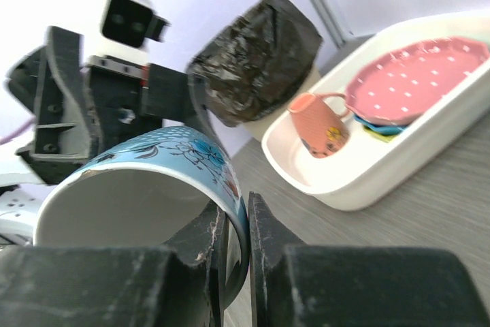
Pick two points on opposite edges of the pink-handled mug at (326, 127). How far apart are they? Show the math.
Physical span ≈ 11.2 cm
Edge pixels: (312, 93), (336, 152)
Span in the image = √((336 − 312)² + (152 − 93)²) = 64 px
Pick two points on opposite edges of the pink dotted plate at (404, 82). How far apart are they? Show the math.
Physical span ≈ 19.3 cm
Edge pixels: (360, 117), (461, 37)
Span in the image = √((461 − 360)² + (117 − 37)²) = 129 px
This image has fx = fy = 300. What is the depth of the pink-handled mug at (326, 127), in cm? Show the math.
Depth = focal length × physical span / span in the image = 300 × 11.2 / 64 = 52.5 cm
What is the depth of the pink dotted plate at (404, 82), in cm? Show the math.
Depth = focal length × physical span / span in the image = 300 × 19.3 / 129 = 44.9 cm
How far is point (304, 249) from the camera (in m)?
0.033
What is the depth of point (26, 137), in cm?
38.2
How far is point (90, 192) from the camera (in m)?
0.128
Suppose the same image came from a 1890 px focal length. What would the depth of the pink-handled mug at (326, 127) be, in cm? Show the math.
Depth = focal length × physical span / span in the image = 1890 × 11.2 / 64 = 330.8 cm
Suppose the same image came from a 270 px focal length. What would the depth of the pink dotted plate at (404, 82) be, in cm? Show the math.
Depth = focal length × physical span / span in the image = 270 × 19.3 / 129 = 40.4 cm
